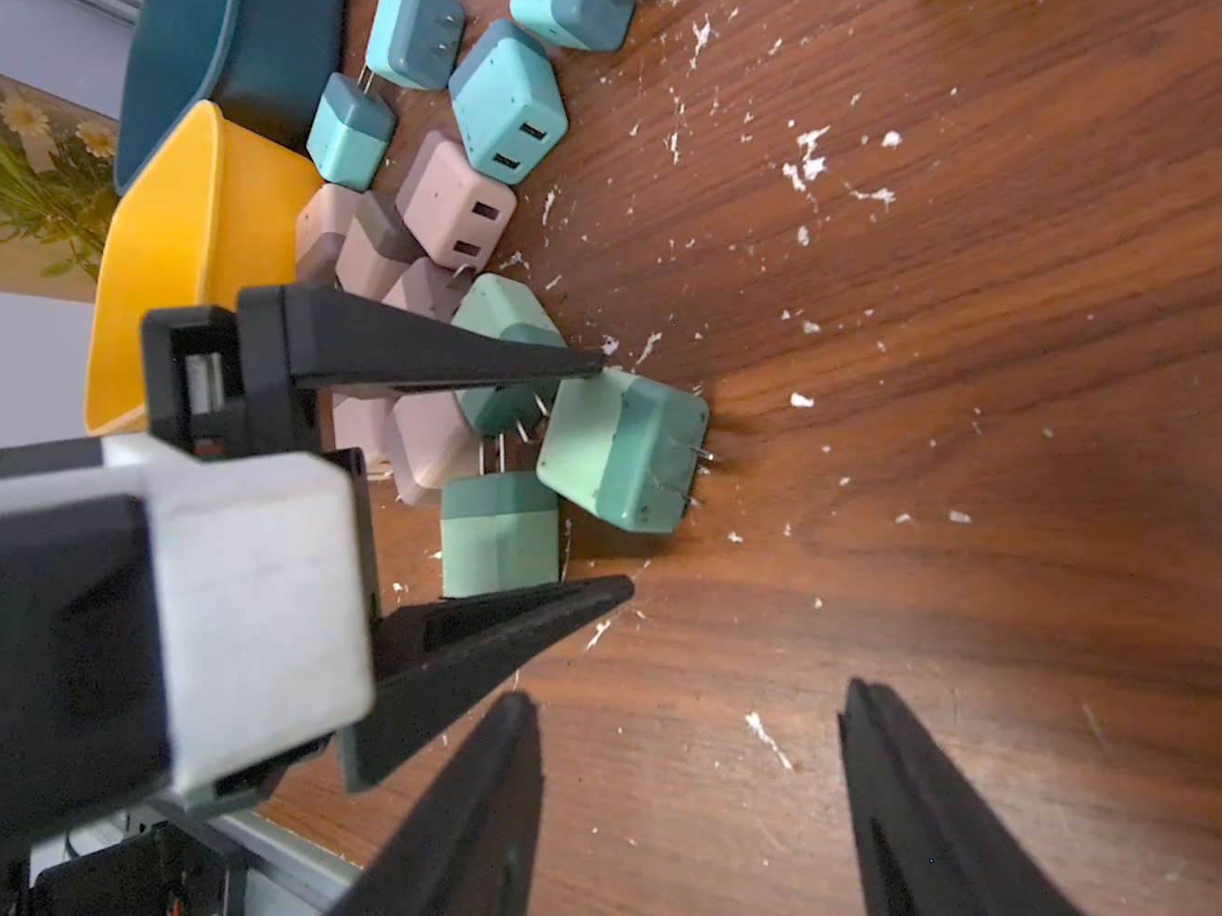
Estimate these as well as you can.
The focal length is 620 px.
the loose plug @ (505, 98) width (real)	4.7 cm
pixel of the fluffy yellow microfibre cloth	fluffy yellow microfibre cloth not found
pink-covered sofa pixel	no pink-covered sofa in view
